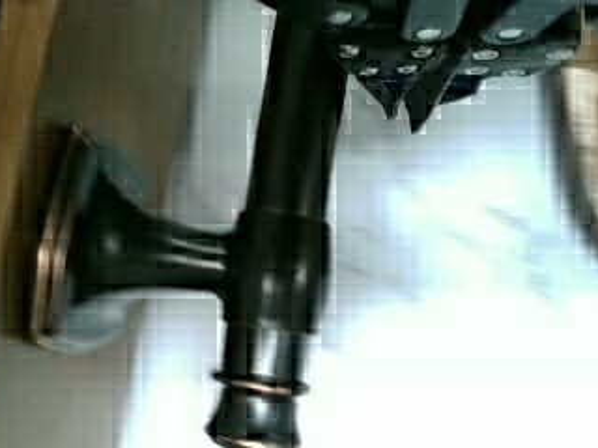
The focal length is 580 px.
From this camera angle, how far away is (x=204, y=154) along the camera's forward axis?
22.4cm

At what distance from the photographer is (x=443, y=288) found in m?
0.21

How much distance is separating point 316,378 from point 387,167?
8.4 cm

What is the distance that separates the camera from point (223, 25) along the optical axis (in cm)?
23.3

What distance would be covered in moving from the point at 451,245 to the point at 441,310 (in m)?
0.03

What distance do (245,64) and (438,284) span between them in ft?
0.37

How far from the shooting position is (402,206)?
0.722 feet

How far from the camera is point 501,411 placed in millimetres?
209

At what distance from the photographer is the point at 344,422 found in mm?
211

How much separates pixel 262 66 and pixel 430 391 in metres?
0.14

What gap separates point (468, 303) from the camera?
21.4 centimetres

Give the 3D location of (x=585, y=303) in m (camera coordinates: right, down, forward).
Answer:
(0.104, 0.029, 0.212)

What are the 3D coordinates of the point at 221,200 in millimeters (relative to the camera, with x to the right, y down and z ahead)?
(-30, -9, 221)

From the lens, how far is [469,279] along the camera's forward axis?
21.5cm

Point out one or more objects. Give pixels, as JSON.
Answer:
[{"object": "handle bar", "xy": [290, 187]}]
